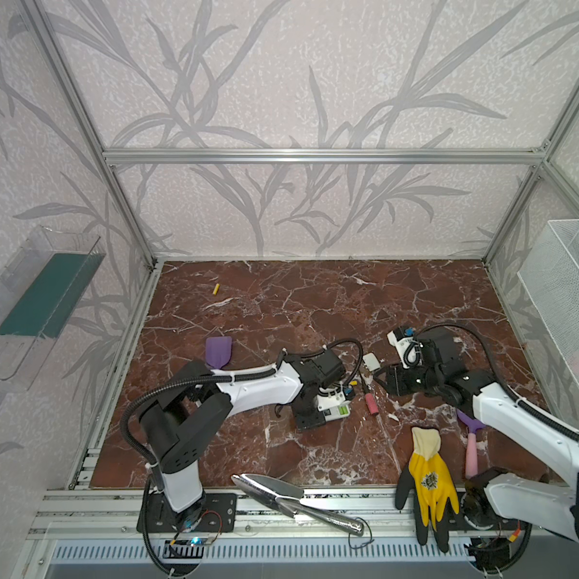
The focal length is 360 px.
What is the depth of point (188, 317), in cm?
110.3
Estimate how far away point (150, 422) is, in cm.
49.3
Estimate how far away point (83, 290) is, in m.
0.740
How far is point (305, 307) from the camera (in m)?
1.122
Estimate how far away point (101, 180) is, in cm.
99.8
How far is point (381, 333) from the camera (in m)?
1.055
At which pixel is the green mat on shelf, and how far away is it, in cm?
(56, 294), 66.4 cm
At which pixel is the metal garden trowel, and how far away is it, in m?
(287, 498), 0.781 m
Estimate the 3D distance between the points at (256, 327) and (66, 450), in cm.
55.3
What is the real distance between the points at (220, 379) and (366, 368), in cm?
56.2
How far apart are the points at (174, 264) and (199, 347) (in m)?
0.380
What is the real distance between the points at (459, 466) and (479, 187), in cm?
78.7
